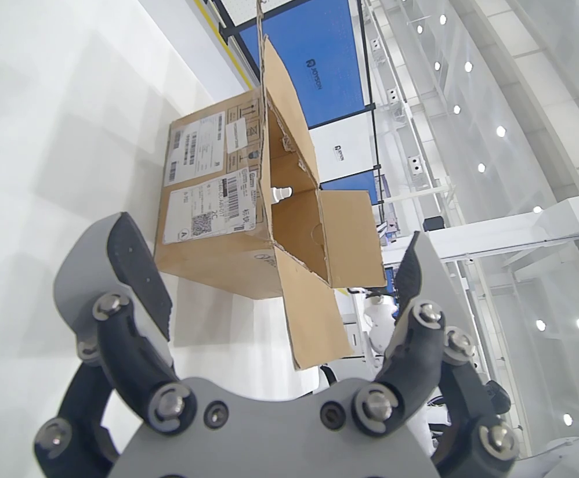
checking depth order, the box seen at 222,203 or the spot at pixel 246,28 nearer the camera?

box seen at 222,203

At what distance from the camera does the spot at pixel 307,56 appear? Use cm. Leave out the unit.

243

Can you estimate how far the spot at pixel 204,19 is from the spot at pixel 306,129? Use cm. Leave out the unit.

198

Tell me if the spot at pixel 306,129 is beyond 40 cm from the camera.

Yes

